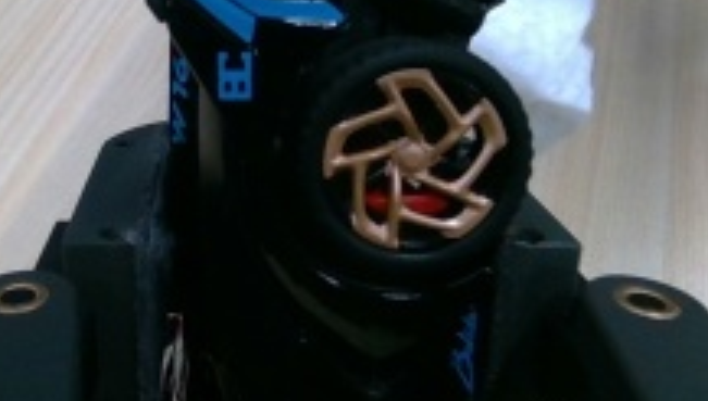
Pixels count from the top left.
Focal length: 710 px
[INFO] depth at the point at 487,180: 75 mm
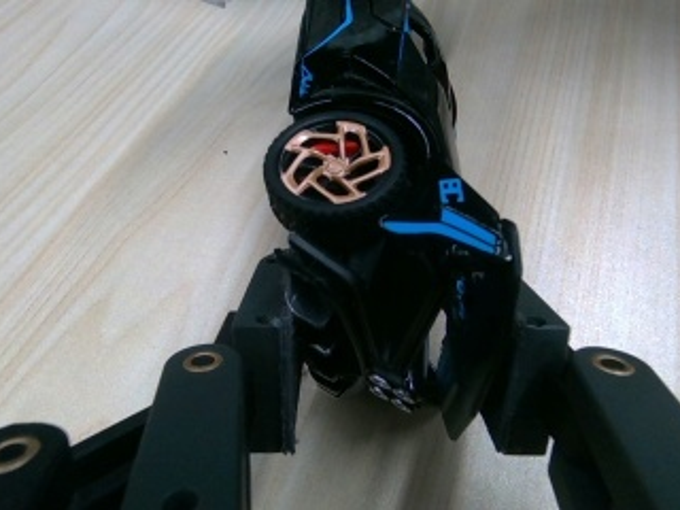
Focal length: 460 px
[INFO] depth at the point at 406,432: 111 mm
